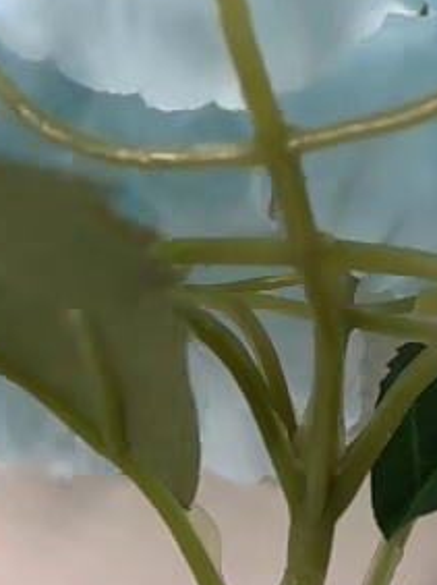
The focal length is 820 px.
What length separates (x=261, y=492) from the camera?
0.15 meters

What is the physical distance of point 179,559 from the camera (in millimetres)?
152

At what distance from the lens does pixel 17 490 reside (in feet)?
0.52

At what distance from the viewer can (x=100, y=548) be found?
0.510 ft

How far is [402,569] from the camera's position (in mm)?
145
